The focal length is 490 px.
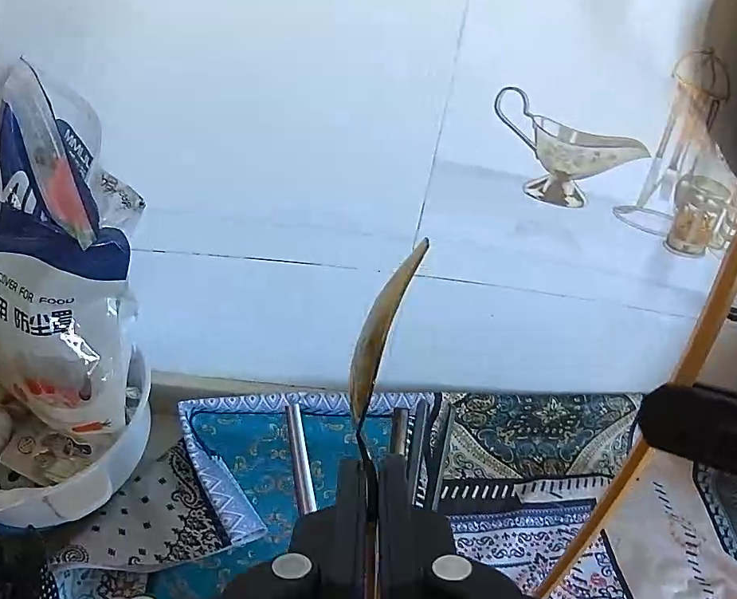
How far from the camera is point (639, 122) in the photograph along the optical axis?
0.312 meters

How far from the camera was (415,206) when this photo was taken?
1.152 feet

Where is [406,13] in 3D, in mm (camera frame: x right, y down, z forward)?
(23, -184, 275)

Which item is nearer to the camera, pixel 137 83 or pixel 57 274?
pixel 57 274

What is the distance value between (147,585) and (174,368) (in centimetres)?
19.6

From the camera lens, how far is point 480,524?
39.0 centimetres

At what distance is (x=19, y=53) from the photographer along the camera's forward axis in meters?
0.257

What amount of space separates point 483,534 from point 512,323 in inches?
7.34

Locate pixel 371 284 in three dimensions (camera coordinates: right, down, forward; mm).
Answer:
(3, -12, 386)

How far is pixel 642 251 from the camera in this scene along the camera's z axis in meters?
0.375

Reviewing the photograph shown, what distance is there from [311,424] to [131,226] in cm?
25.5

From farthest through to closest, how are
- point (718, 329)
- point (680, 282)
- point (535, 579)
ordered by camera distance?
1. point (680, 282)
2. point (535, 579)
3. point (718, 329)

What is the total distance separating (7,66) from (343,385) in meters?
0.398

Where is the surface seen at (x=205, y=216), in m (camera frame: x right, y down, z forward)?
(-0.121, -0.063, 0.347)

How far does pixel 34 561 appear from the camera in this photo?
0.235 metres

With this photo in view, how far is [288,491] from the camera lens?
1.285 ft

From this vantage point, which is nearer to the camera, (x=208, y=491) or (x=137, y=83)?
(x=137, y=83)

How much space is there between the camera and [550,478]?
17.28 inches

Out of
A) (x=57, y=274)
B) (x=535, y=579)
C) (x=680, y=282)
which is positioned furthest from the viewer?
(x=680, y=282)

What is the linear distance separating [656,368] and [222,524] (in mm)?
444

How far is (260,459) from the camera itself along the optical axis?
0.415 metres

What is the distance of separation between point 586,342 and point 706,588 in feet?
0.939

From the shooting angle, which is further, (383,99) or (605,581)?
(605,581)
